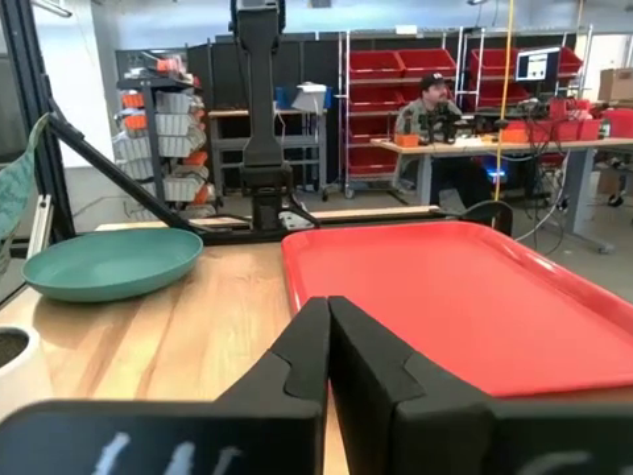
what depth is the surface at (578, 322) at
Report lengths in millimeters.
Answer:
491 millimeters
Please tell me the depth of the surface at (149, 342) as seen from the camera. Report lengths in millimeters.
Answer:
453 millimeters
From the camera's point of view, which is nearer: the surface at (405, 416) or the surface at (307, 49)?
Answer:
the surface at (405, 416)
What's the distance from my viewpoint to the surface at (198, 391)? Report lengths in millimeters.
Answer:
379 millimeters
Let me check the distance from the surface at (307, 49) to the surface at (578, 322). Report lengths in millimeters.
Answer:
4399 millimeters
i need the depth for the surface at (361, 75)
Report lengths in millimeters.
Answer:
4374 millimeters
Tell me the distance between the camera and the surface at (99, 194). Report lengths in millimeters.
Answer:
3924 millimeters
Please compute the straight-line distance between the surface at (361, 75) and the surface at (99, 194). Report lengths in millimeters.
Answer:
2842 millimeters
